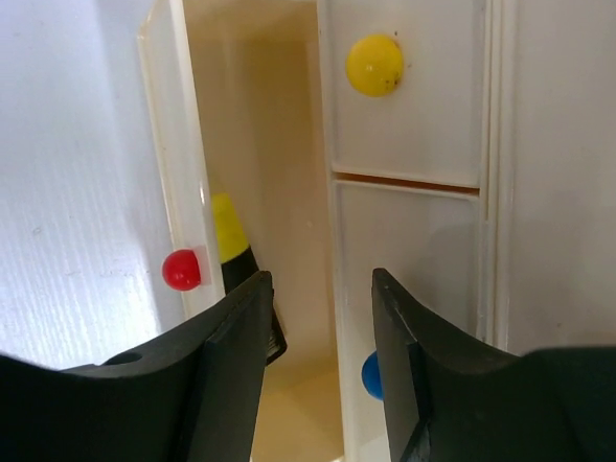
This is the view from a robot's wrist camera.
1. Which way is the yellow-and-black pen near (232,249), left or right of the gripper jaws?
Left
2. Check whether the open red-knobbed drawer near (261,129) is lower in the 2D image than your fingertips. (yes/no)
No
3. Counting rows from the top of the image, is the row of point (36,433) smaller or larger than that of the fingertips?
Larger
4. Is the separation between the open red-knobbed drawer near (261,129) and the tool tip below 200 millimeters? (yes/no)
Yes
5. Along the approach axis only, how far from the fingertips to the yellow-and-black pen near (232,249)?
5.4 centimeters
